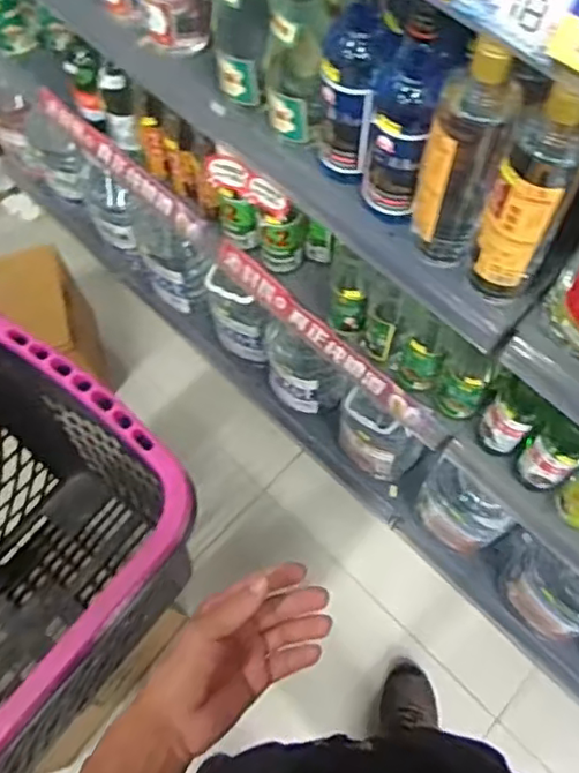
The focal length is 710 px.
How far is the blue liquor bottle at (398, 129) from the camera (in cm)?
63.8
